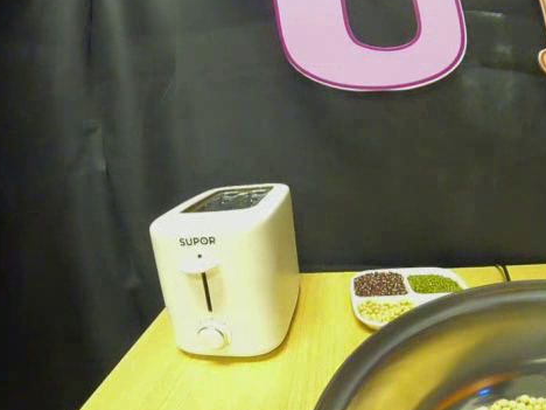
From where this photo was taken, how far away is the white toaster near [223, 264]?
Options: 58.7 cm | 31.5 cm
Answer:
31.5 cm
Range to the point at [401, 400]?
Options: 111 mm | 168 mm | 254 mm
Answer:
168 mm
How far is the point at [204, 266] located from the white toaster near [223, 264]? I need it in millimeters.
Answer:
16 mm
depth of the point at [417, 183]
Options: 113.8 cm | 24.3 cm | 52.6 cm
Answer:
52.6 cm
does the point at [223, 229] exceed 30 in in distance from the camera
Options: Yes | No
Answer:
No
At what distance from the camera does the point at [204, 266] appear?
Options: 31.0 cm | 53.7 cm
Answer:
31.0 cm
